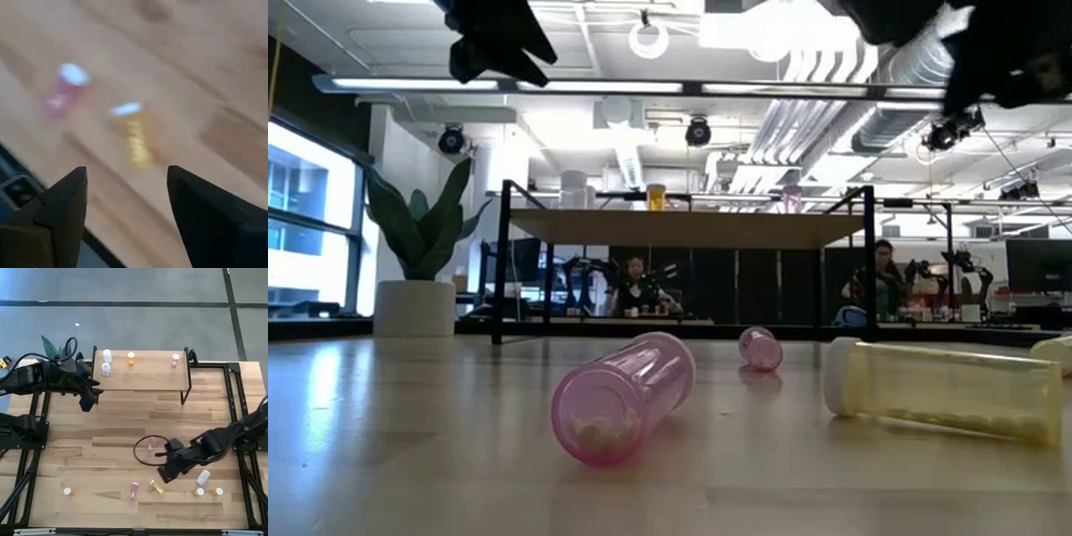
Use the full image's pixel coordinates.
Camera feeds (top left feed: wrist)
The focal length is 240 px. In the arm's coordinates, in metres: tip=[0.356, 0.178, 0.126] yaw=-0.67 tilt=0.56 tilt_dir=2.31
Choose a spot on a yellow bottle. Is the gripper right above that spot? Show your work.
Yellow bottle: at (135, 138)
Spot straight below the gripper: (196, 122)
Offset right in the image ≈ -0.057 m
Offset up in the image ≈ -0.023 m
Image right, in the arm's axes = (cos(yaw), sin(yaw)) = (cos(-0.67), sin(-0.67)) = (0.784, -0.621)
Image up, in the arm's axes = (-sin(yaw), cos(yaw)) = (0.621, 0.784)
Move = offset right × image right + offset up × image up = -0.057 × (0.784, -0.621) + (-0.023) × (0.621, 0.784) = (-0.059, 0.017) m
Goal = tip + move = (0.356, 0.178) + (-0.059, 0.017) = (0.297, 0.195) m
Length of the move = √((-0.059)² + 0.017²) = 0.061 m
Lined up (within 0.02 m)? 0.061 ≥ 0.02, so no
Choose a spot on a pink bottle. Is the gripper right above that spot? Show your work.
Pink bottle: at (63, 94)
Spot straight below the gripper: (196, 122)
Offset right in the image ≈ -0.145 m
Offset up in the image ≈ 0.018 m
Image right, in the arm's axes = (cos(yaw), sin(yaw)) = (cos(-0.67), sin(-0.67)) = (0.784, -0.621)
Image up, in the arm's axes = (-sin(yaw), cos(yaw)) = (0.621, 0.784)
Move = offset right × image right + offset up × image up = -0.145 × (0.784, -0.621) + 0.018 × (0.621, 0.784) = (-0.103, 0.104) m
Goal = tip + move = (0.356, 0.178) + (-0.103, 0.104) = (0.253, 0.282) m
Length of the move = √((-0.103)² + 0.104²) = 0.146 m
Lined up (within 0.02 m)? 0.146 ≥ 0.02, so no
